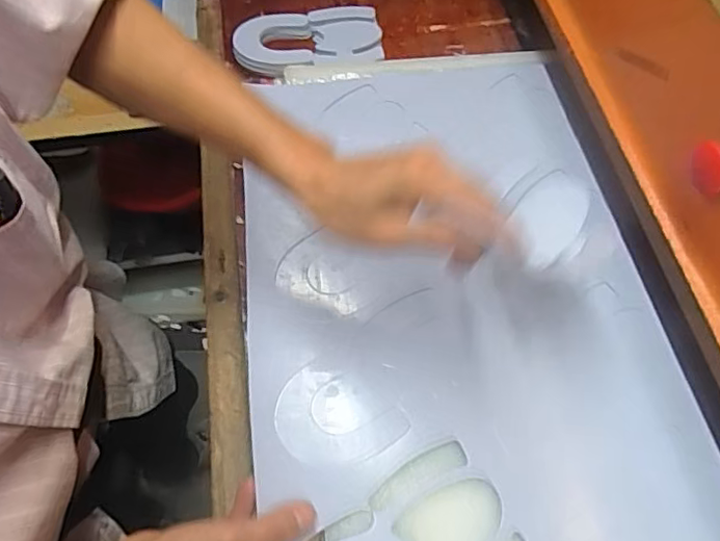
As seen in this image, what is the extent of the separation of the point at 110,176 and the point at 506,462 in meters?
1.284

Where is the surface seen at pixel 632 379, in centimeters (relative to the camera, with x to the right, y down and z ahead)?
(22.6, 8.9, 51.4)

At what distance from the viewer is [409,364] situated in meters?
0.512

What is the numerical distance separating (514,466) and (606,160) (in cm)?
30.6

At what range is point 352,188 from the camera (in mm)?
386

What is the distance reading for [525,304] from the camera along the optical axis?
53.6 centimetres

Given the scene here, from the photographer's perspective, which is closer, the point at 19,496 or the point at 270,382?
the point at 19,496

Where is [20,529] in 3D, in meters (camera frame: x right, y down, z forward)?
(-0.195, 0.147, 0.335)

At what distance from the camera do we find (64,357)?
14.60 inches

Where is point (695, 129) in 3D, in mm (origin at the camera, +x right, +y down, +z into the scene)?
(260, -111, 471)

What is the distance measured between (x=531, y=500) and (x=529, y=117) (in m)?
0.402

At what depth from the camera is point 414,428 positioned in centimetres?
48.8

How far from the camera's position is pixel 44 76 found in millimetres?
345

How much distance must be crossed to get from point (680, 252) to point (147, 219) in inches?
48.39

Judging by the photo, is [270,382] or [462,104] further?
[462,104]

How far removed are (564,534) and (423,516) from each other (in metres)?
0.105

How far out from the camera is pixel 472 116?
66.7 cm

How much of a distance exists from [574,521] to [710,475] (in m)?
0.112

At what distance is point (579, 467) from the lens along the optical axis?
18.88 inches

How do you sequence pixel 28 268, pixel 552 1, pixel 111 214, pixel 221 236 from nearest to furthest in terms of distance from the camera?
pixel 28 268 → pixel 221 236 → pixel 552 1 → pixel 111 214

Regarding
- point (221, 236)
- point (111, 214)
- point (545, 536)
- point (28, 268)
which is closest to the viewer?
point (28, 268)

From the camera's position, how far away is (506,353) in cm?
51.6

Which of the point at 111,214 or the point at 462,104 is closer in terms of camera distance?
the point at 462,104
